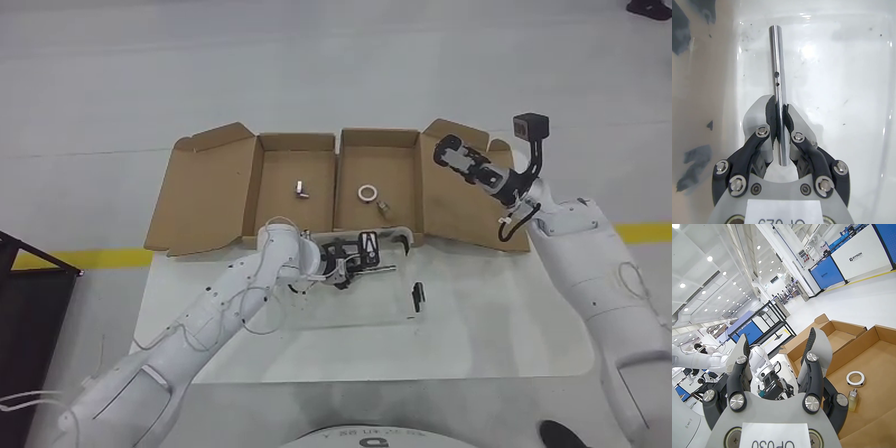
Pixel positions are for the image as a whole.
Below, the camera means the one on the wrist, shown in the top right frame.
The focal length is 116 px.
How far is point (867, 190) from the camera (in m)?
0.132
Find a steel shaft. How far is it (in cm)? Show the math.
Location: (777, 62)
Endpoints: (775, 25), (785, 166)
Span in pixels = √((785 − 775)² + (166 − 25)²) = 141 px
Actual span ≈ 15.3 cm
Distance from the camera = focal length × actual span ÷ span in pixels = 116 × 15.3 ÷ 141 = 12.6 cm
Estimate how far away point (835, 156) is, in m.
0.133
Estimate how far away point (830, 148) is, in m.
0.133
